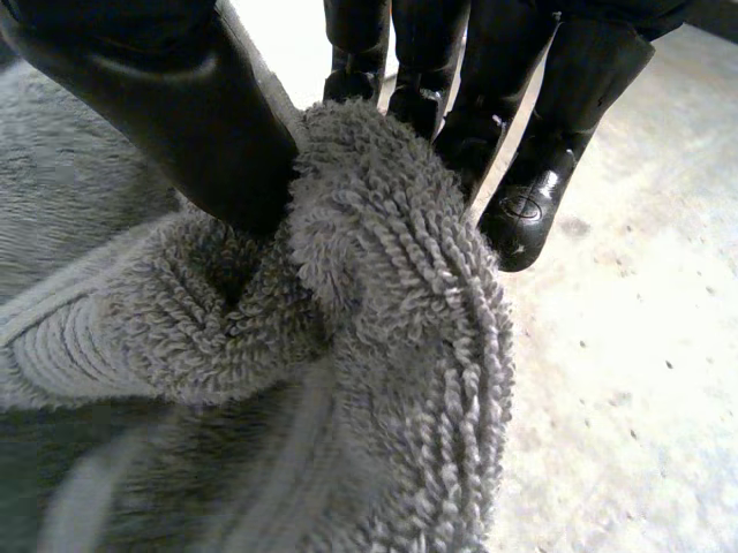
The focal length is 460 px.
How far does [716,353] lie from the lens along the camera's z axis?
0.630 meters

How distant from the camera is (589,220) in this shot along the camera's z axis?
77.7 centimetres

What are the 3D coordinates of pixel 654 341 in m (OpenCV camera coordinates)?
(0.412, 0.098, 0.641)

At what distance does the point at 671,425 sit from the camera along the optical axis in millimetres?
571

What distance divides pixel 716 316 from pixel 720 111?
569 mm

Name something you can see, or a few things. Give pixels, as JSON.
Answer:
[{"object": "towel", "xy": [381, 347]}]

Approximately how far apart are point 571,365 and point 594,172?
0.420 meters

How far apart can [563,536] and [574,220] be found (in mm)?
490

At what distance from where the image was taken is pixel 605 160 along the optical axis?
0.870 metres

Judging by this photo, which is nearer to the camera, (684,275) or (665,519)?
(665,519)

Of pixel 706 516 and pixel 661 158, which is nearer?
pixel 706 516

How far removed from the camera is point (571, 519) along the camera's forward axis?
1.679ft

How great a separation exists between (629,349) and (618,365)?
1.31 inches

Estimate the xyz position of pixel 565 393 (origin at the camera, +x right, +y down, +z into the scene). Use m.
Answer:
(0.264, 0.159, 0.596)

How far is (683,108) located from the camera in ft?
3.192

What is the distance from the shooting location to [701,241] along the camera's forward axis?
0.751 metres

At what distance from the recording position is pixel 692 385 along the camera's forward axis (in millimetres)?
603
